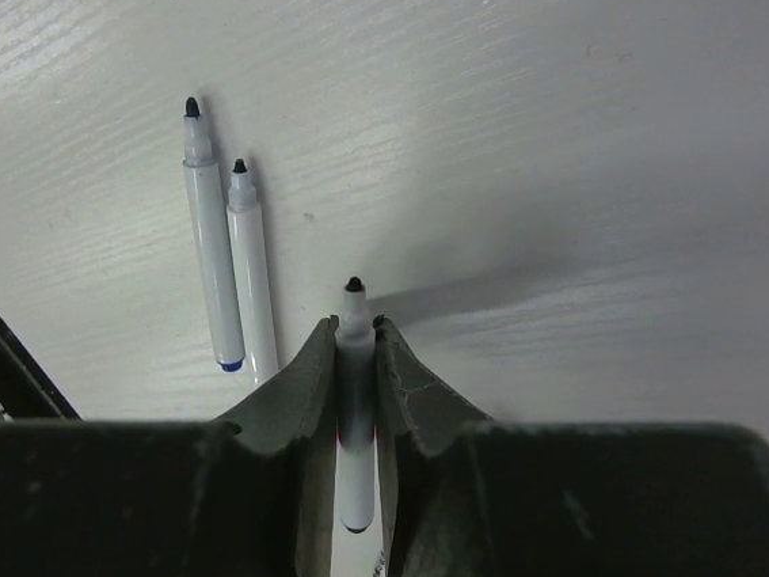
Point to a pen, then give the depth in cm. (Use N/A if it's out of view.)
column 356, row 333, 12.6 cm
